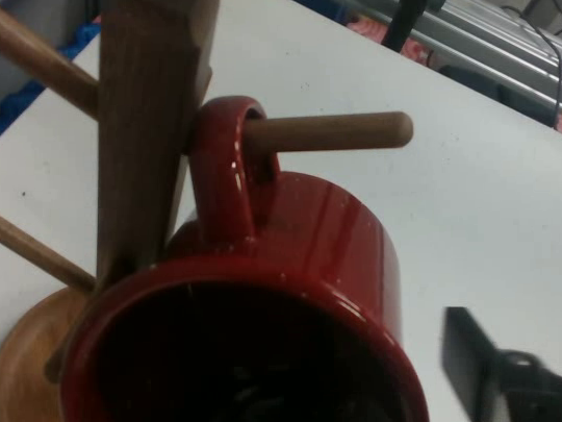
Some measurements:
- What distance separates the spot at x=37, y=304 from the camera?
(A) 40.2 cm (B) 25.2 cm
- A
- How far does the spot at x=377, y=192 lie from the point of view of this shot?
(A) 54.0 cm (B) 78.8 cm (C) 25.4 cm (D) 37.0 cm
- A
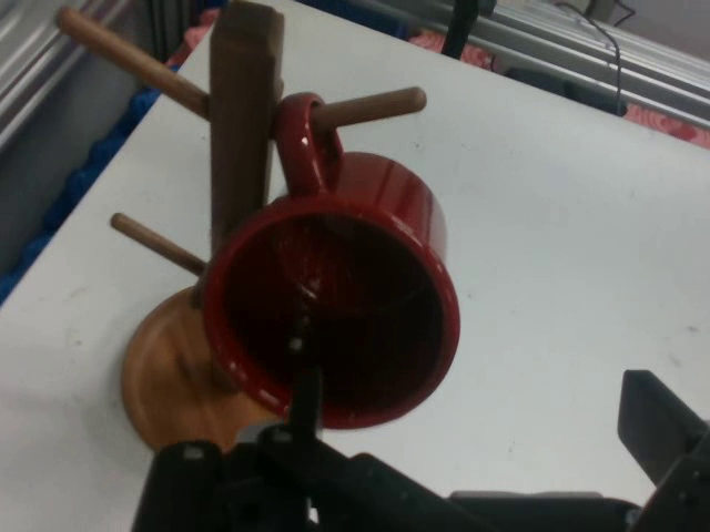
- What distance separates the spot at x=357, y=358 from the camera?
(A) 31.1 cm (B) 7.8 cm (C) 62.1 cm (D) 15.5 cm
- A
- How far does the spot at x=599, y=48 lie from the point of view of this shot?
(A) 152.8 cm (B) 48.6 cm (C) 86.1 cm (D) 270.9 cm
- C
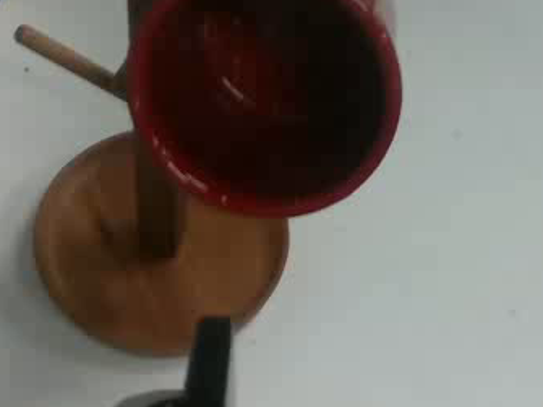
- What distance separates the spot at x=219, y=41 from the camera?
(A) 41.2 cm (B) 64.3 cm
- A
- How far does the spot at x=86, y=137 lie from the point of view of this shot?
(A) 408.0 cm (B) 62.6 cm (C) 116.9 cm (D) 218.4 cm
- B
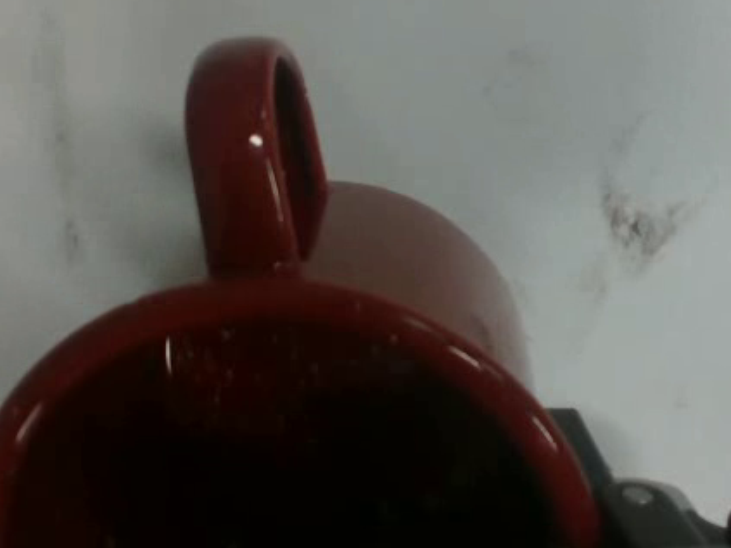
- What distance separates the spot at x=448, y=182 from the camera?
(A) 15.1 cm (B) 24.9 cm
- B
- How far does the spot at x=591, y=187 lie from the point of view of this shot?
(A) 36.0 cm (B) 24.4 cm
- B
